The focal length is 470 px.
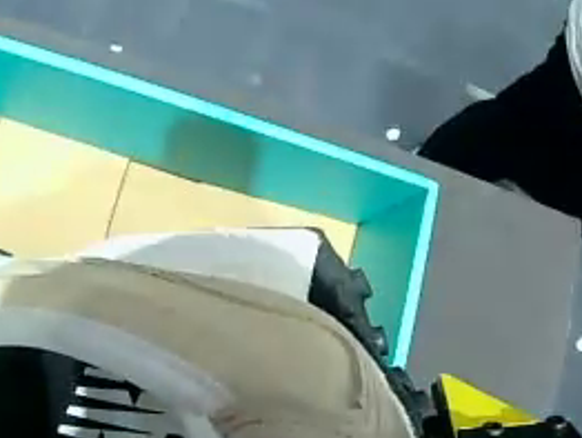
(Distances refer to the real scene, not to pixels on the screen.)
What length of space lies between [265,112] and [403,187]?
18.0 cm

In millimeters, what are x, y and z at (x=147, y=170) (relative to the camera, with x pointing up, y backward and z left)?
(41, -396, 126)

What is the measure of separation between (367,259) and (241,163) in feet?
0.41

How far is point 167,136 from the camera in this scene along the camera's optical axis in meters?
0.32

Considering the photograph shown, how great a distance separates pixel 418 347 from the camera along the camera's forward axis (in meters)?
0.43

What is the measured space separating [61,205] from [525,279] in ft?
1.54

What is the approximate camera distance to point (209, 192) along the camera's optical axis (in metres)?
0.40

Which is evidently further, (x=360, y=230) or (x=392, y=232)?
(x=360, y=230)

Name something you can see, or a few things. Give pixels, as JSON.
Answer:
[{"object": "sneaker", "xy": [123, 412]}]

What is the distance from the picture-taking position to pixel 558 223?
48.6cm

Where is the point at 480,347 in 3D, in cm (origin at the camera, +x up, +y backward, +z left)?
(-13.4, -44.2, -19.0)

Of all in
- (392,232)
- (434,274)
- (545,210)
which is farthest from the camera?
(545,210)

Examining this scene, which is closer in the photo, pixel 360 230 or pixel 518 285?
pixel 360 230

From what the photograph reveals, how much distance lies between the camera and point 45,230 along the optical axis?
36.9cm

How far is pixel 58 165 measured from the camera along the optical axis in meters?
0.38

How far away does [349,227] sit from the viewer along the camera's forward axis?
423 millimetres

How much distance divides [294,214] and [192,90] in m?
0.15

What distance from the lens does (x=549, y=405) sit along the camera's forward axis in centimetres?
44.8
